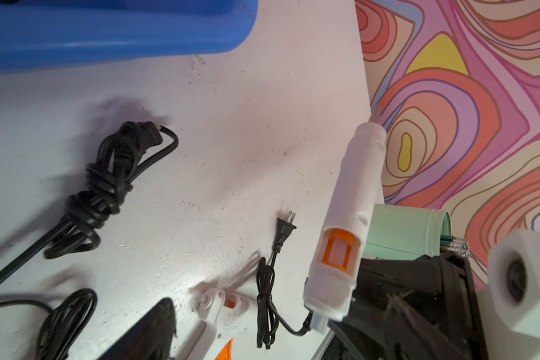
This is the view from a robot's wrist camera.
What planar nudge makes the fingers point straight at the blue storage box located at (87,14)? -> left: 3.0in; up: 3.9in
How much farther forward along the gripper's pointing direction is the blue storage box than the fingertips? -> 1.9in
